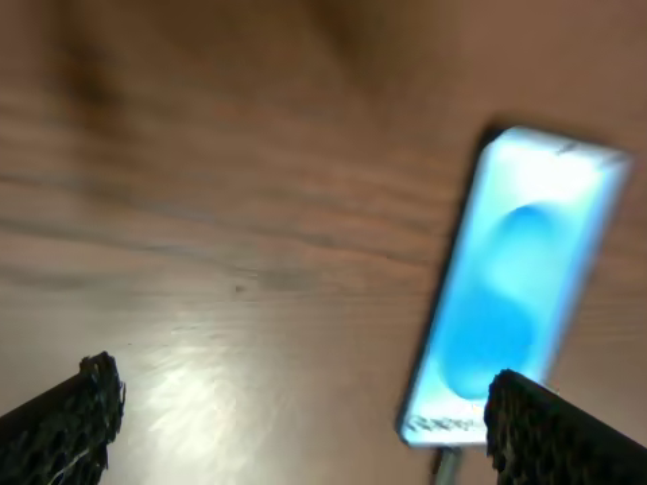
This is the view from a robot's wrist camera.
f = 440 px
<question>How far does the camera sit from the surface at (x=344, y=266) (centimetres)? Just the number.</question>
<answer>19</answer>
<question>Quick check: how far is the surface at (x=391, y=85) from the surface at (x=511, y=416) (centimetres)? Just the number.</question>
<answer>13</answer>
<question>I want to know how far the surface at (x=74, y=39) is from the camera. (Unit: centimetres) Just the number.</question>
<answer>13</answer>
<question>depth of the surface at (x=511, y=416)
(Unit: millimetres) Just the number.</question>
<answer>89</answer>
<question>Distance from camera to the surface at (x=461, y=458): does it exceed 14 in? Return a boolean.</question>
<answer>False</answer>
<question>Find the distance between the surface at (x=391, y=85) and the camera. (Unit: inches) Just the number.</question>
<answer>7</answer>
